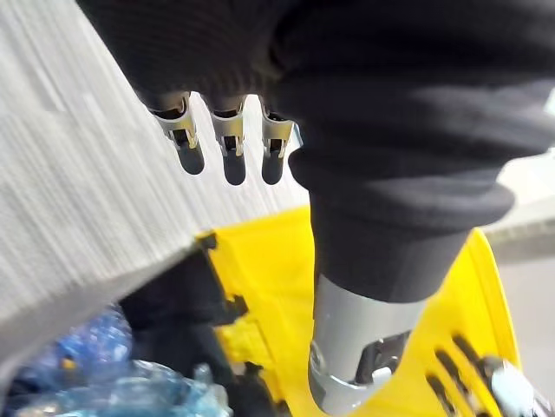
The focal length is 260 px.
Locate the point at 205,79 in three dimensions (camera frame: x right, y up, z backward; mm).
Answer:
(-25, 43, -82)

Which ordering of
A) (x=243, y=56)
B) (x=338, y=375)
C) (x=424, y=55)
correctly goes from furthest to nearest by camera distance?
(x=338, y=375)
(x=243, y=56)
(x=424, y=55)

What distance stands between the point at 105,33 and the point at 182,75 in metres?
0.020

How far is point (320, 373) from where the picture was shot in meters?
0.108

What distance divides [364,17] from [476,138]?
0.107 feet

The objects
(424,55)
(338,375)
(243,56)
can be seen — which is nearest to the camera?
(424,55)

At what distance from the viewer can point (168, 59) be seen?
0.073 meters

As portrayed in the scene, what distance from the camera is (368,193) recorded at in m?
0.062

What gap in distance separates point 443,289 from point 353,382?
0.231 m

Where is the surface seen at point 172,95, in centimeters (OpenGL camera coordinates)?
(-4.7, 5.0, -11.0)

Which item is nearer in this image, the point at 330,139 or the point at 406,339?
the point at 330,139

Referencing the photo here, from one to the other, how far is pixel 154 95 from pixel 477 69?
10.3cm

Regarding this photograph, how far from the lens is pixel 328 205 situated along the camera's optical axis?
0.233 ft

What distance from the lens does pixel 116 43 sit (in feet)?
0.232

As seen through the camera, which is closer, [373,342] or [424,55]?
[424,55]

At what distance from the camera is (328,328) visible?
0.092 m

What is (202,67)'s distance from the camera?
0.076 meters

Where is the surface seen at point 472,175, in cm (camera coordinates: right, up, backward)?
(4.2, 0.9, -5.9)

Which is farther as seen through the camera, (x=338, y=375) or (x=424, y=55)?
(x=338, y=375)

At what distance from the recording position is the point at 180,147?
17.5 centimetres

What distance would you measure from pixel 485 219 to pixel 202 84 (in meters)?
0.090

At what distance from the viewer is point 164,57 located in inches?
2.86

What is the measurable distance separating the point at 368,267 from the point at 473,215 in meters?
0.028
